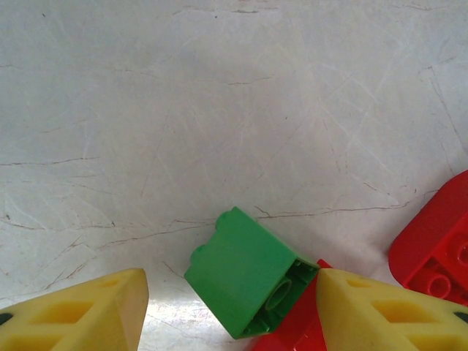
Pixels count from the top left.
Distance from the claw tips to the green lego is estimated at 6 mm.
